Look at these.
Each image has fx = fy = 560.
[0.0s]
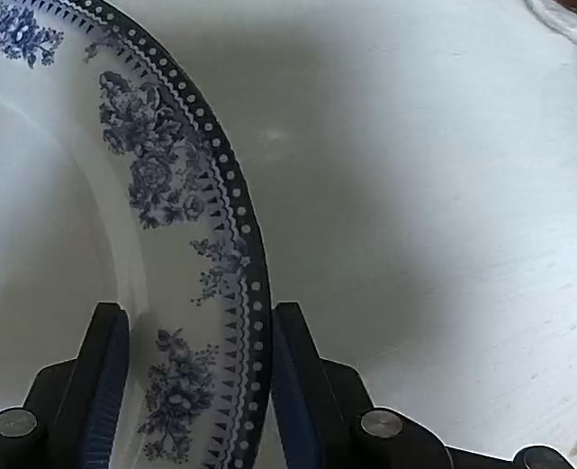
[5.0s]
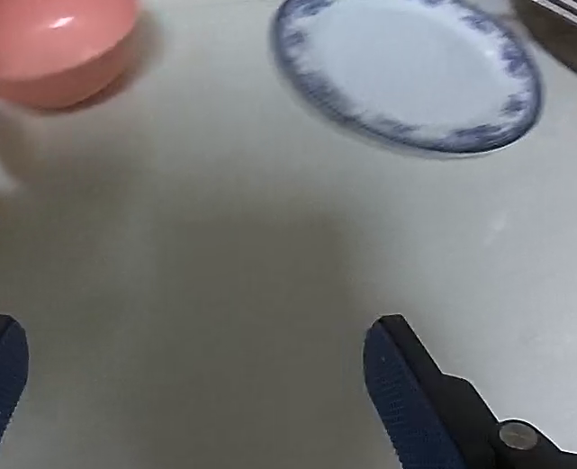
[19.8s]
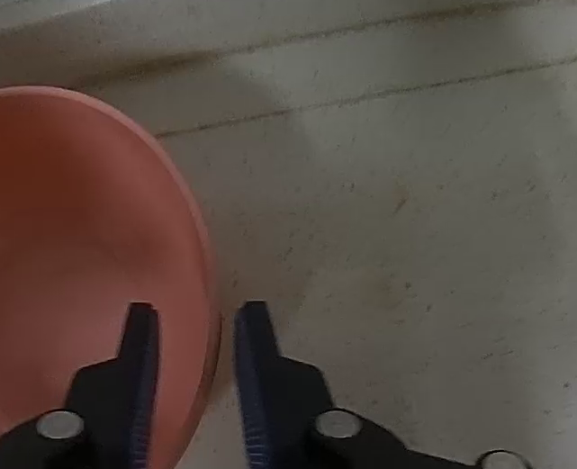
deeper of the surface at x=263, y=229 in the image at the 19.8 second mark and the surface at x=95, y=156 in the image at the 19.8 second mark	surface at x=263, y=229 in the image at the 19.8 second mark
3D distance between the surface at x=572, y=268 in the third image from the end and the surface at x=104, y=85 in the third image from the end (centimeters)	16
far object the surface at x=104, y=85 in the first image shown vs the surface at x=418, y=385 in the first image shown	surface at x=418, y=385 in the first image shown
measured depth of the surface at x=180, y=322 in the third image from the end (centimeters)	13
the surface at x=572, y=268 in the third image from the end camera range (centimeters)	17
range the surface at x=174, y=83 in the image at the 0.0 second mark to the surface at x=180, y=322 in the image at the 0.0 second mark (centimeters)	6
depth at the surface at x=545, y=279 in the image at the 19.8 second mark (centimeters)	16
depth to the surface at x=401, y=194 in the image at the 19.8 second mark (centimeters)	18
